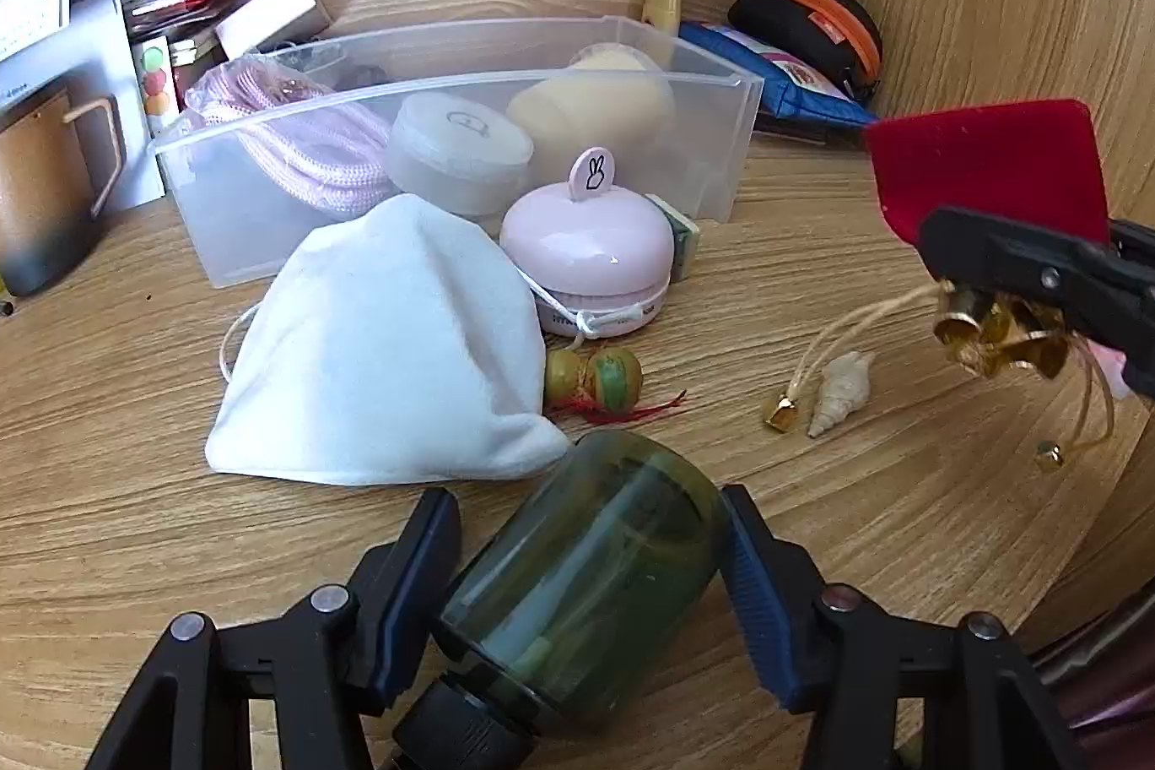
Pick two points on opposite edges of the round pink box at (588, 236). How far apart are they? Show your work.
Physical size ≈ 5.7 cm
Edge pixels: (561, 182), (635, 331)
Apparent size = √((635 − 561)² + (331 − 182)²) = 166 px
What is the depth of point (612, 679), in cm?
7.3
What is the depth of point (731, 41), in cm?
34.6
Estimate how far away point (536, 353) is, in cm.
14.1
